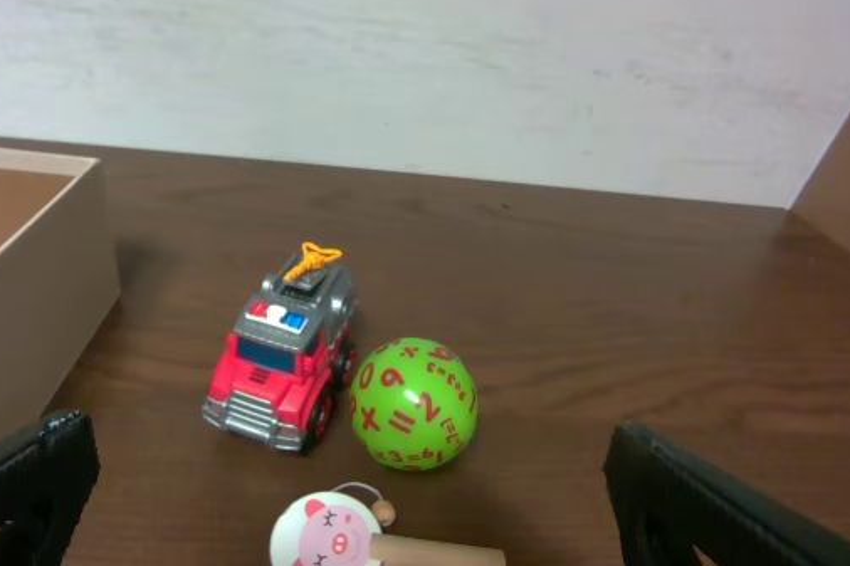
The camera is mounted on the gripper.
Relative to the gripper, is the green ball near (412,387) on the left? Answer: No
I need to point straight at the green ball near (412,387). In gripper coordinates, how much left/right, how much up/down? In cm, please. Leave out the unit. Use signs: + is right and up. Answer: (3.0, -8.7)
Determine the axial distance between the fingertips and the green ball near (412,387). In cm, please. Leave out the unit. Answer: 13.4
